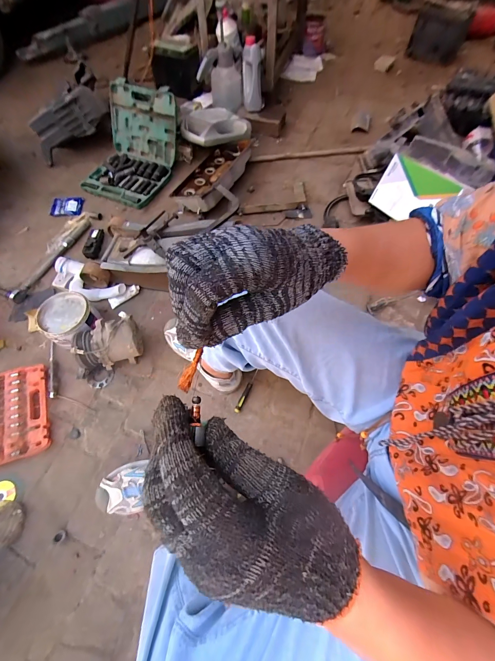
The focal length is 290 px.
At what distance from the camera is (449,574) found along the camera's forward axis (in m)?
0.241

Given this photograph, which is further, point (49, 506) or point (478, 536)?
point (49, 506)

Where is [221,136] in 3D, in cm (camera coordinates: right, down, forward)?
(-11.0, -82.0, 122.3)

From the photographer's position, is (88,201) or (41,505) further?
(88,201)

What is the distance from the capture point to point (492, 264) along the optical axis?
259 millimetres

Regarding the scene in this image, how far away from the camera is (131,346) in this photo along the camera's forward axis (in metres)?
0.784

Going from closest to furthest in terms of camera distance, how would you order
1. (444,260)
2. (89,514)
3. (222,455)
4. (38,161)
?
(222,455) < (444,260) < (89,514) < (38,161)

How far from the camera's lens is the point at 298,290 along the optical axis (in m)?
0.221

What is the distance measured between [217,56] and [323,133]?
605 millimetres

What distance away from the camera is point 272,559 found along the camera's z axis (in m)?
0.134

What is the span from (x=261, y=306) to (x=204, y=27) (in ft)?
6.099

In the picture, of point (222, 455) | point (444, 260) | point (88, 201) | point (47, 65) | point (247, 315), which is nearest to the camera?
point (222, 455)

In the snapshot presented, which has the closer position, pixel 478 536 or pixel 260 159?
pixel 478 536

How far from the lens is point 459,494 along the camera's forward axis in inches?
10.29

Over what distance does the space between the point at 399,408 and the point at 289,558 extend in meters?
0.307

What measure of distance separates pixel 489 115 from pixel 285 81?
1.038m

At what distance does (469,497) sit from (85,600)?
2.561 feet

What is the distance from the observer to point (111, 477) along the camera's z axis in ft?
2.125

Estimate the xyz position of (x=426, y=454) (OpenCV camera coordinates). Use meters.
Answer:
(0.203, 0.140, 0.327)

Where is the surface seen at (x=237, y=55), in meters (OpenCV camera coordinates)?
(-0.048, -1.307, 1.373)

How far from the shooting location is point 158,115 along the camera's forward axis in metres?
1.208

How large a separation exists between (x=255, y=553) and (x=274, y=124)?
5.429ft

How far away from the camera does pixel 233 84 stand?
1.356 meters
